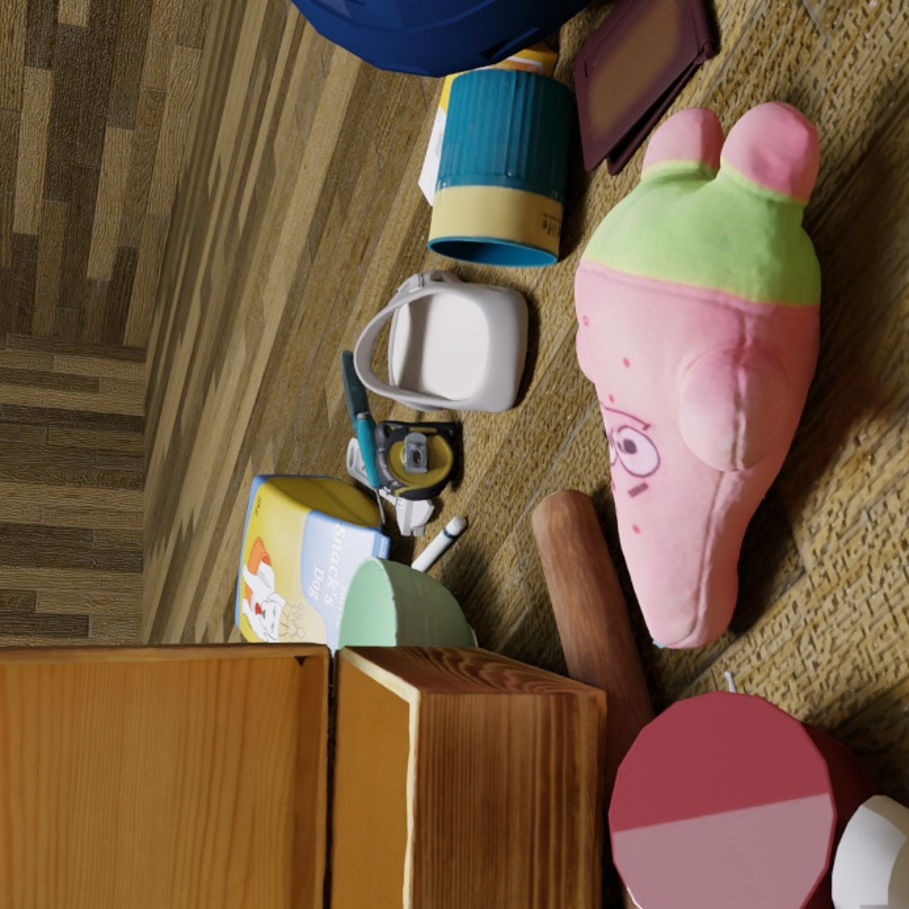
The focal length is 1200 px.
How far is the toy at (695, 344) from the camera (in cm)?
51.6
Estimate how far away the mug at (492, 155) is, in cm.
76.8
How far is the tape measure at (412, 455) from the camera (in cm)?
89.8
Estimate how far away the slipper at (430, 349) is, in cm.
89.2
